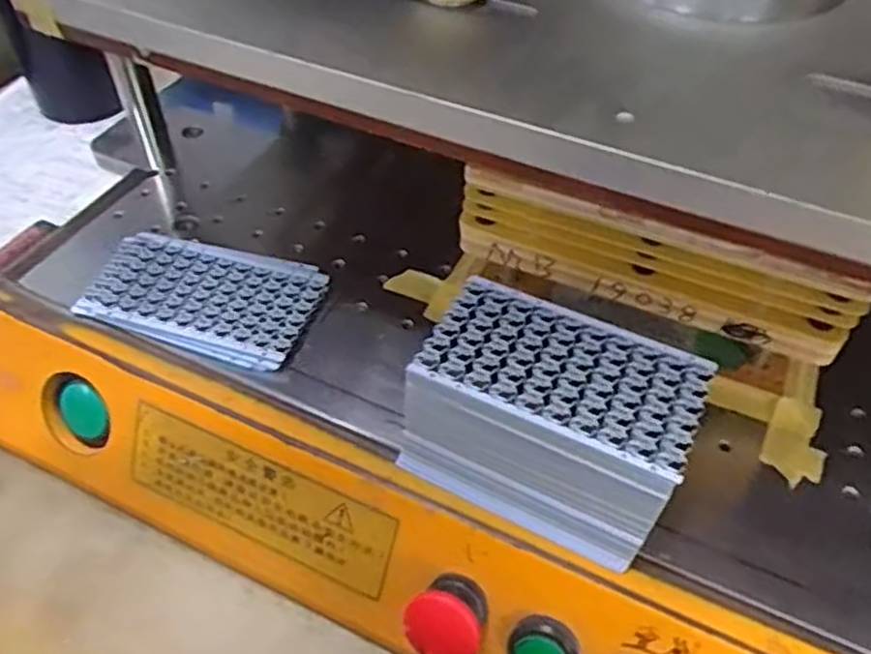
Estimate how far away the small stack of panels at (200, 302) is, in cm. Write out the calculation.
Edges: (103, 265), (310, 322)
Actual span ~ 12.3 cm
Span in the image = sqrt((310 - 103)**2 + (322 - 265)**2) = 215 px
Focal length ~ 720 px
Distance = focal length * actual span / span in the image = 720 * 12.3 / 215 = 41.2 cm
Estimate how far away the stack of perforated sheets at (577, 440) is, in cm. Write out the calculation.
Edges: (406, 367), (685, 469)
Actual span ~ 13.5 cm
Span in the image = sqrt((685 - 406)**2 + (469 - 367)**2) = 297 px
Distance = focal length * actual span / span in the image = 720 * 13.5 / 297 = 32.7 cm
